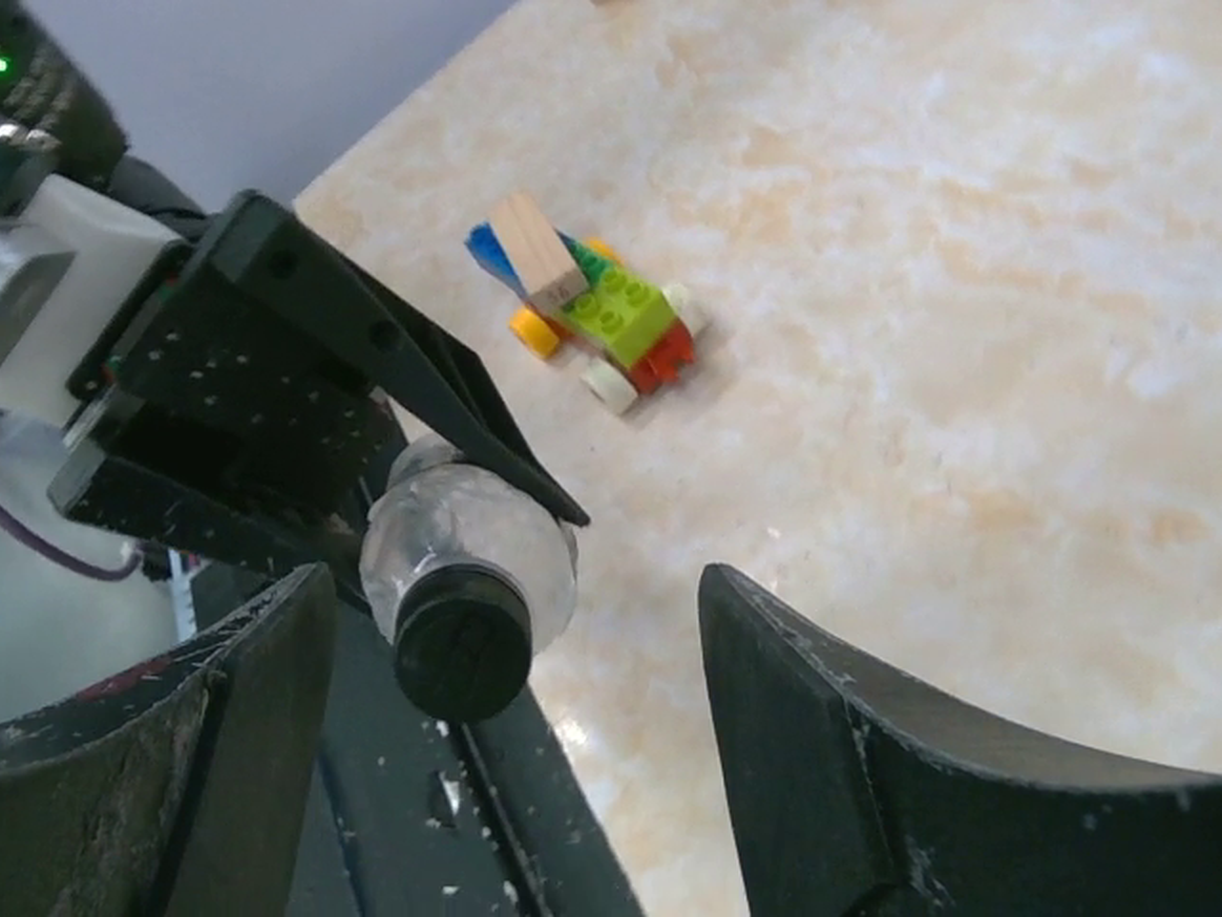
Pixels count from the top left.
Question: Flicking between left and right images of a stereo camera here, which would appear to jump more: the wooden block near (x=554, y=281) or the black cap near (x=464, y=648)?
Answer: the black cap

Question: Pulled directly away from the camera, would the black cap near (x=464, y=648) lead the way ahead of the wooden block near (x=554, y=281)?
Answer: no

